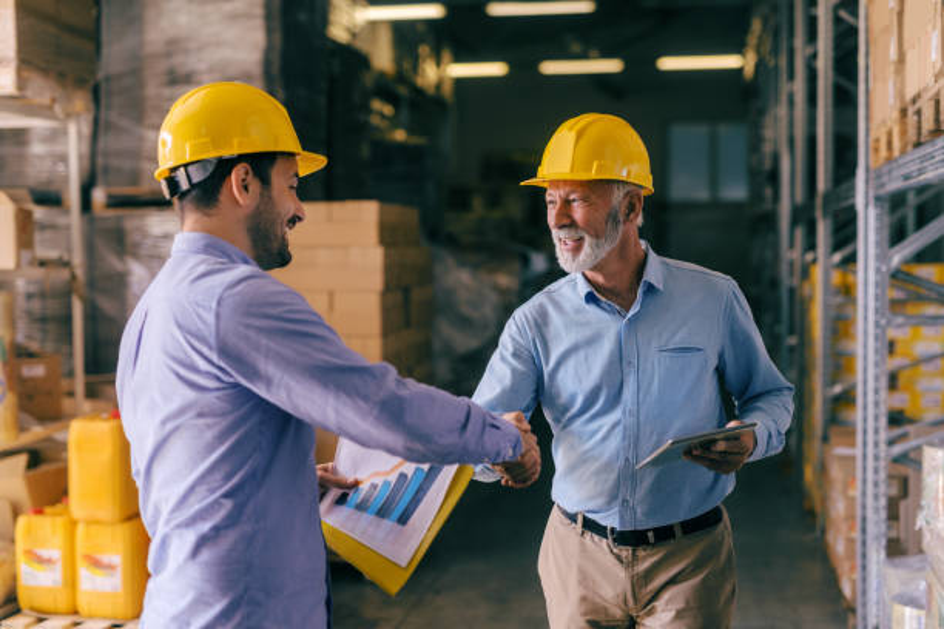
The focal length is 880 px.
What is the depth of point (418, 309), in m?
7.098
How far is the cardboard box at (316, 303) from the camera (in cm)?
590.2
